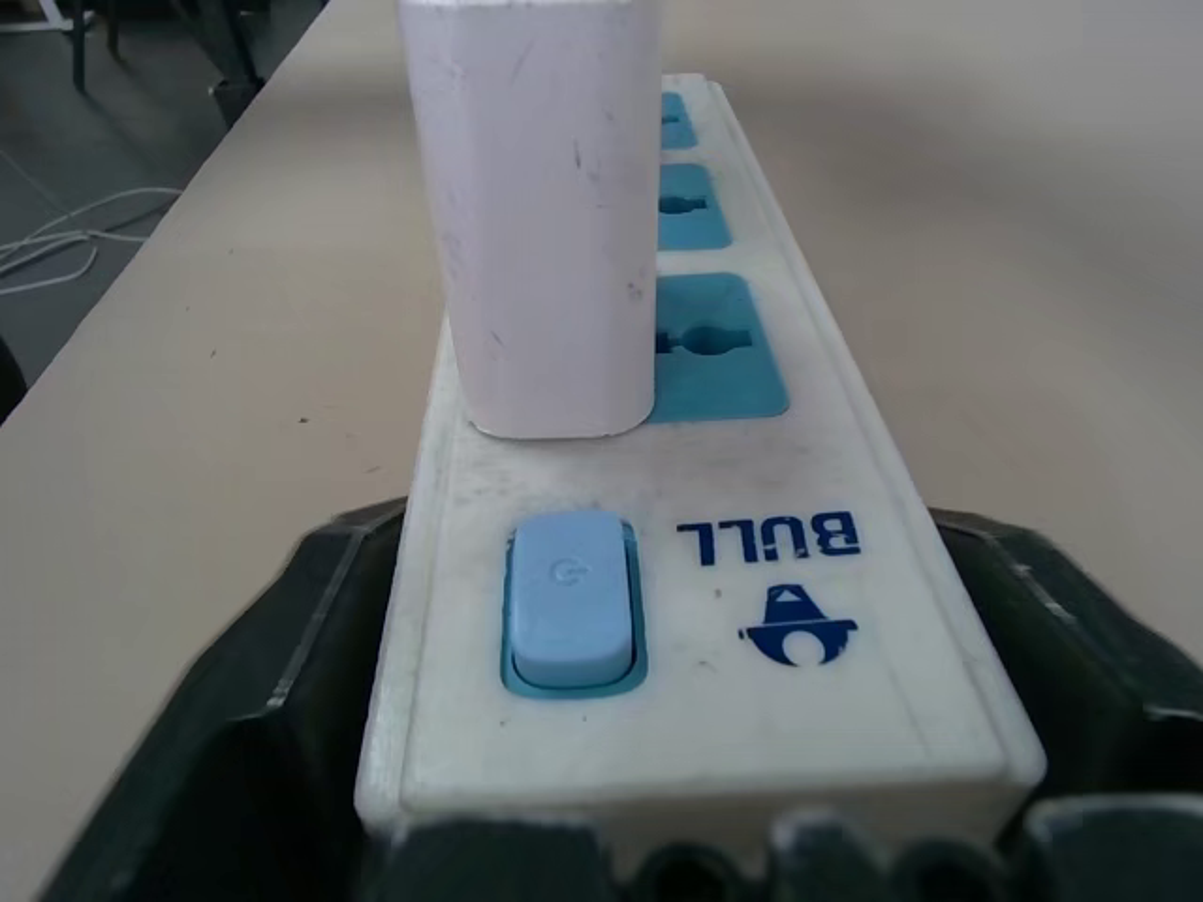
### How long is it, the pale blue switch at pixel (x=570, y=590)?
My estimate is 0.7 inches.

### Does the pale blue switch at pixel (x=570, y=590) stretch wider than 0.97 inches?
no

### Give me the range from the camera to the pale blue switch at pixel (x=570, y=590).
Somewhere near 2.6 inches.

